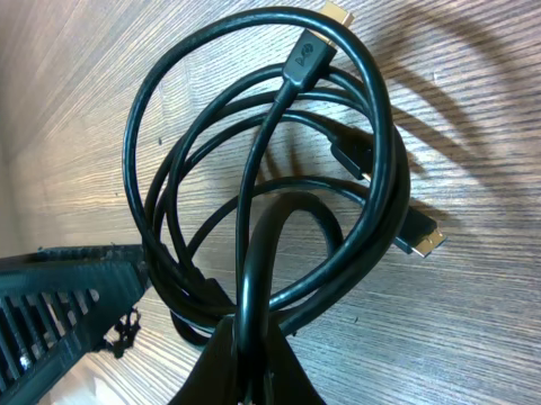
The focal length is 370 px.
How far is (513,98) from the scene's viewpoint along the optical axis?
0.399ft

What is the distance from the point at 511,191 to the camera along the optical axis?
0.126m

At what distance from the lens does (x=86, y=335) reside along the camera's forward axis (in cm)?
12.5

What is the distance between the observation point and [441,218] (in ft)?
0.469

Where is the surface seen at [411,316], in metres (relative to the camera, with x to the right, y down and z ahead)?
(0.059, 0.048, 0.157)

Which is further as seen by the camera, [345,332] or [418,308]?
[345,332]

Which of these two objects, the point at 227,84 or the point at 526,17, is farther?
the point at 227,84

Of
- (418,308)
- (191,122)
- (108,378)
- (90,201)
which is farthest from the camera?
(108,378)

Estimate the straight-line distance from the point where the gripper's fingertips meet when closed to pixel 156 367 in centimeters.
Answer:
29.7

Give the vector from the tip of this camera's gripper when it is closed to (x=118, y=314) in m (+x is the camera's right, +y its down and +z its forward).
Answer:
(-0.050, 0.006, 0.036)

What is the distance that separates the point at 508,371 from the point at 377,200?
0.086 metres

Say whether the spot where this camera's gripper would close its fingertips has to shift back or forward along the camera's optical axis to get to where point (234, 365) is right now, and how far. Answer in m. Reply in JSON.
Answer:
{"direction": "back", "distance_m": 0.026}

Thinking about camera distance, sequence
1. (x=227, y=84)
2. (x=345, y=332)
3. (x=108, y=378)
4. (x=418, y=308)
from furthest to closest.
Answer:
(x=108, y=378) > (x=227, y=84) > (x=345, y=332) > (x=418, y=308)

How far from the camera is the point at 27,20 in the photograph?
464mm

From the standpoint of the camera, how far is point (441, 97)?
0.447 feet

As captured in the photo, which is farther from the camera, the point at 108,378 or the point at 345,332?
the point at 108,378

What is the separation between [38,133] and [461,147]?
0.547 metres

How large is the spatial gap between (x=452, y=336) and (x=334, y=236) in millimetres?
64

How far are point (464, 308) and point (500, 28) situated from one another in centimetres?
9.9

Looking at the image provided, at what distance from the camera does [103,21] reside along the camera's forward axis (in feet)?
1.030

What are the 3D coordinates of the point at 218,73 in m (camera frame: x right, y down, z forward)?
(-0.032, -0.078, 0.218)

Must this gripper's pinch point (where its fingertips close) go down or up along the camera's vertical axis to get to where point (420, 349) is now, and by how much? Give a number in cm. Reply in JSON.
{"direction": "down", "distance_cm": 2.7}

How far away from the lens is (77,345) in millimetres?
123

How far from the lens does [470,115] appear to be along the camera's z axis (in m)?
0.131

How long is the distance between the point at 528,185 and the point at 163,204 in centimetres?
14.2

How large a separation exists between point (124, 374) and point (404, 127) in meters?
0.406

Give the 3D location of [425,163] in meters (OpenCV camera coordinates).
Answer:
(0.059, -0.015, 0.144)
